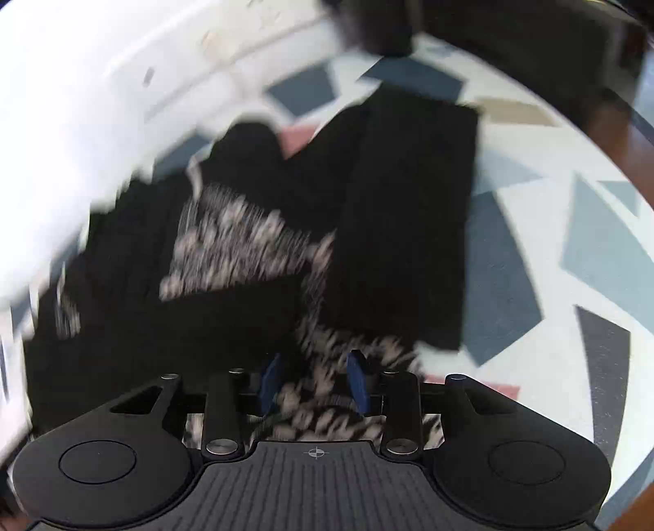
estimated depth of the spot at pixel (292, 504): 4.2 centimeters.
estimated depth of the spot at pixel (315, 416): 17.6 centimeters.
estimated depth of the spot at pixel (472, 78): 25.9 centimeters.
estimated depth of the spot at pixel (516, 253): 18.0 centimeters.
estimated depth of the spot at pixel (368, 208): 20.3 centimeters.
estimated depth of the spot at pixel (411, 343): 17.7 centimeters.
